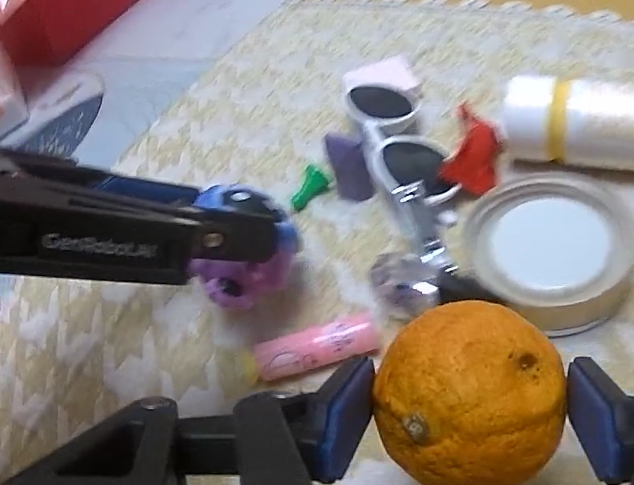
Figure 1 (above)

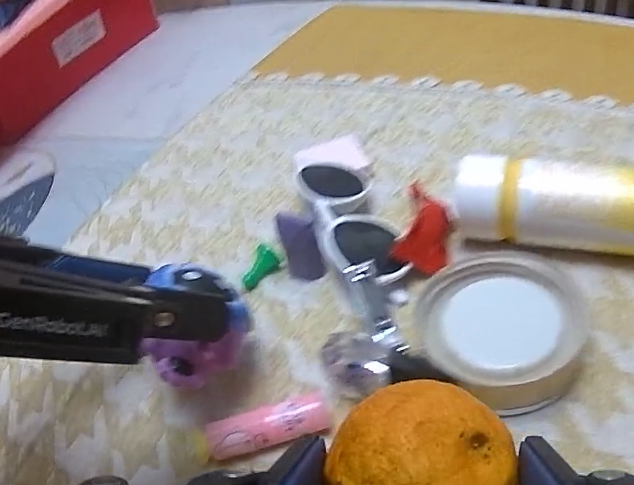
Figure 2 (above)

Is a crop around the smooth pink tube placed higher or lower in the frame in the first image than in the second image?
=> higher
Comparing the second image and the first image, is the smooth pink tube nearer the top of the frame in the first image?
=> yes
